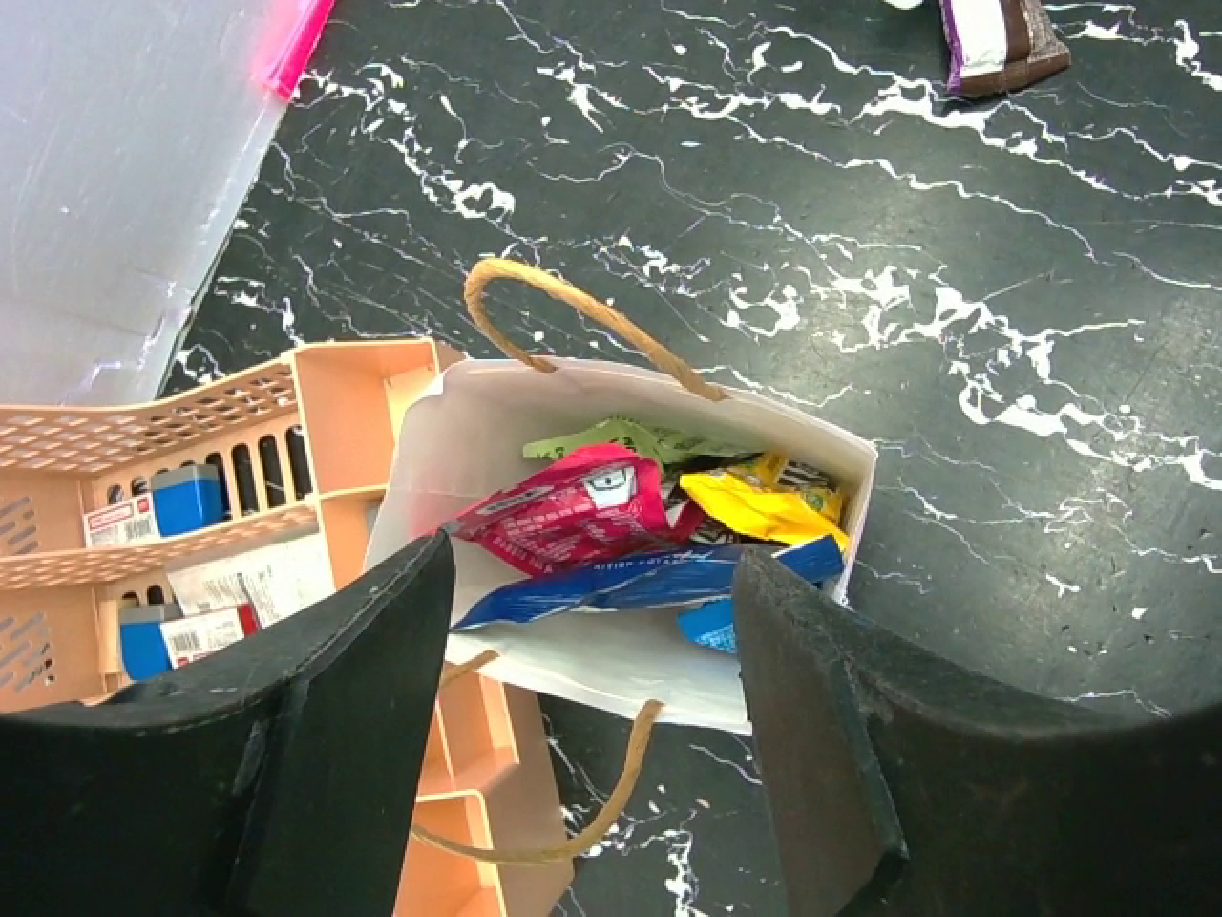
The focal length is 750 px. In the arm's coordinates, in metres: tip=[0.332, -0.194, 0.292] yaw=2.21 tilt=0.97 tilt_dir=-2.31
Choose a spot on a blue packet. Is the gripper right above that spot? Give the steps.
Blue packet: at (694, 574)
Spot straight below the gripper: (699, 540)
Error right in the image: about 0.004 m
Error up in the image: about -0.011 m
Image right, in the arm's axes = (cos(yaw), sin(yaw)) = (cos(2.21), sin(2.21)) = (-0.597, 0.803)
Image up, in the arm's axes = (-sin(yaw), cos(yaw)) = (-0.803, -0.597)
Move = error right * image right + error up * image up = 0.004 * (-0.597, 0.803) + (-0.011) * (-0.803, -0.597) = (0.006, 0.010) m
Goal = tip + move = (0.332, -0.194) + (0.006, 0.010) = (0.338, -0.184) m
Length of the move = sqrt(0.006^2 + 0.010^2) = 0.012 m
Lined up (within 0.02 m)? 0.012 < 0.02, so yes
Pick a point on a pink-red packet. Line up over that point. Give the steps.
Pink-red packet: at (592, 507)
Spot straight below the gripper: (699, 540)
Error right in the image: about -0.034 m
Error up in the image: about 0.013 m
Image right, in the arm's axes = (cos(yaw), sin(yaw)) = (cos(2.21), sin(2.21)) = (-0.597, 0.803)
Image up, in the arm's axes = (-sin(yaw), cos(yaw)) = (-0.803, -0.597)
Move = error right * image right + error up * image up = -0.034 * (-0.597, 0.803) + 0.013 * (-0.803, -0.597) = (0.010, -0.035) m
Goal = tip + move = (0.332, -0.194) + (0.010, -0.035) = (0.342, -0.229) m
Length of the move = sqrt(0.010^2 + (-0.035)^2) = 0.036 m
Lined up to begin with (within 0.02 m)? 0.036 >= 0.02, so no
